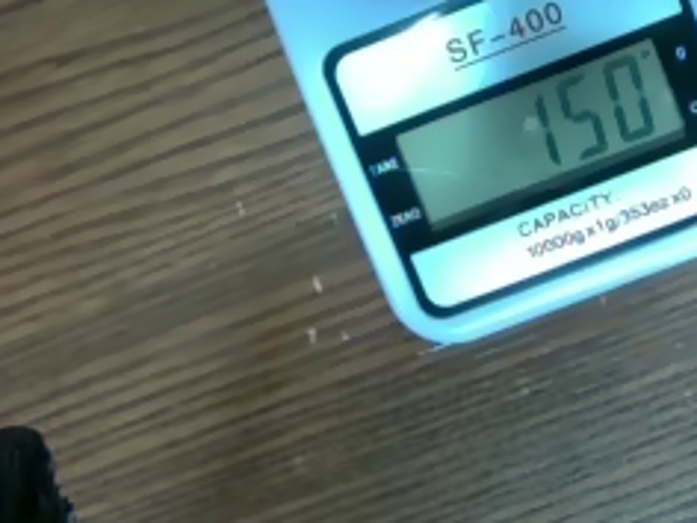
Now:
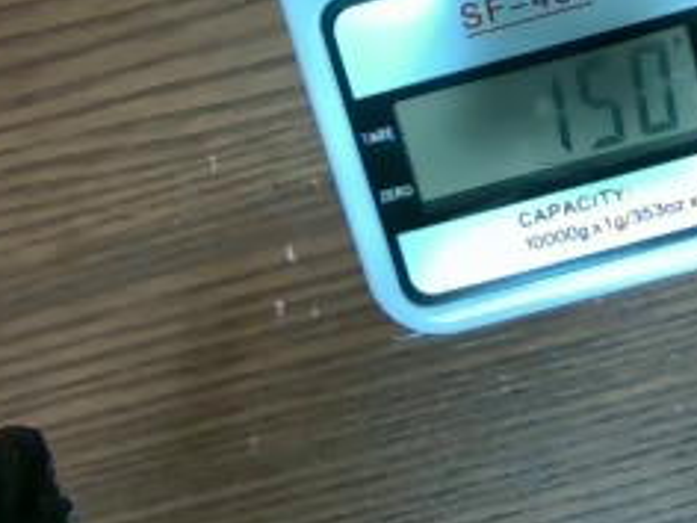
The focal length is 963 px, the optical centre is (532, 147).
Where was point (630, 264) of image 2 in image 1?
[626, 261]
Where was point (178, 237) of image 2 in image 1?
[215, 280]
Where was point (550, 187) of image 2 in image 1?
[544, 198]
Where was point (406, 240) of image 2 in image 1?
[419, 259]
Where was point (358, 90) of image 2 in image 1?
[363, 127]
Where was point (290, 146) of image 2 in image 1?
[309, 186]
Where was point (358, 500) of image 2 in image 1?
[400, 508]
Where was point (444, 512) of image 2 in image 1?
[480, 512]
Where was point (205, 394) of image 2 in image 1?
[251, 422]
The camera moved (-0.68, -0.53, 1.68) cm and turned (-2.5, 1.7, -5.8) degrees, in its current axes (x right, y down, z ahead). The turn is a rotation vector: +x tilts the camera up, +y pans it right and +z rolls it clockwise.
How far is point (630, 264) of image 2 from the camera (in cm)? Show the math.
In image 1: (626, 261)
Lens distortion: small
With the camera's turn undone = (626, 261) rotated by (2.5, -1.7, 5.8) degrees = (587, 226)
Parallax in x = 587 - 630 = -43 px
Pixels from centre = 587 - 532 = 55 px
Depth = (focal length * move right - pixels from centre * move ahead) / parallax = (963 * (-0.68) - 55 * 1.68) / (-43) = (-654.84 - 92.4) / (-43) = -747.24 / (-43) = 17.4 cm
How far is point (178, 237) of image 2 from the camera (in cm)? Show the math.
In image 1: (215, 280)
Lens distortion: small
With the camera's turn undone = (215, 280) rotated by (2.5, -1.7, 5.8) degrees = (175, 204)
Parallax in y = 204 - 237 = -33 px
Pixels from centre = 204 - 147 = 57 px
Depth = (focal length * move down - pixels from centre * move ahead) / parallax = (963 * (-0.53) - 57 * 1.68) / (-33) = (-510.39 - 95.76) / (-33) = -606.15 / (-33) = 18.4 cm
